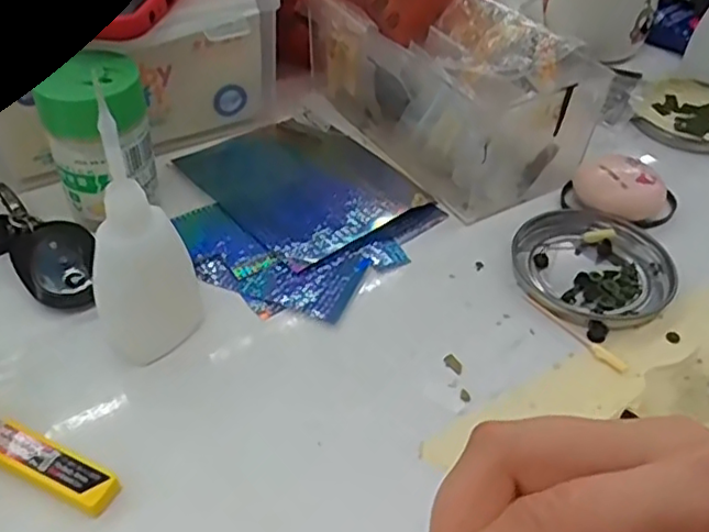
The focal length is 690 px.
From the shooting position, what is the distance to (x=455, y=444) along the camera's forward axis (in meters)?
0.277

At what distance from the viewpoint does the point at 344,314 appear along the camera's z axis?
0.325 metres

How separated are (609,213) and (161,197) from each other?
246 millimetres

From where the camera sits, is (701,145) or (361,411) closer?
(361,411)

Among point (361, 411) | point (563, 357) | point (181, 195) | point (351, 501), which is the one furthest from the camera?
point (181, 195)

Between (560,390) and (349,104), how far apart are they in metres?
0.236

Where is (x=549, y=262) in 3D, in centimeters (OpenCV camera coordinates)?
(10.1, -0.2, 35.8)

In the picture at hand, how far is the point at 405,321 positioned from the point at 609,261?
122mm

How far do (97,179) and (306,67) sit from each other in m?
0.195

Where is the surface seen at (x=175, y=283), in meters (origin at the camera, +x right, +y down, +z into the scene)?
(-0.075, 0.007, 0.288)

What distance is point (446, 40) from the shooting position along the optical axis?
443 mm

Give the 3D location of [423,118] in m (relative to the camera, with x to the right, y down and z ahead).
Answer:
(0.039, -0.082, 0.384)

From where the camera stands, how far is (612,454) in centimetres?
15.7

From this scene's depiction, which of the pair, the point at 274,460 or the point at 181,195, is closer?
the point at 274,460

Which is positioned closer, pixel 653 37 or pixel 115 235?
pixel 115 235

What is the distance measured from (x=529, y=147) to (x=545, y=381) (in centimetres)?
13.6

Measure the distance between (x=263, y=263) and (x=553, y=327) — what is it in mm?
145

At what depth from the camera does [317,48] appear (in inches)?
18.00

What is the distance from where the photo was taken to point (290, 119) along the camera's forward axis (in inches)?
17.77

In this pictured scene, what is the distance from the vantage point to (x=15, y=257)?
0.336 m

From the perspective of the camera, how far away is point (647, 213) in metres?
0.377

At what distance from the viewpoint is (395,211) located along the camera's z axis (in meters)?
0.378

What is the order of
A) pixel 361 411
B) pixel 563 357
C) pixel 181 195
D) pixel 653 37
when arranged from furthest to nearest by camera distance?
pixel 653 37 → pixel 181 195 → pixel 563 357 → pixel 361 411
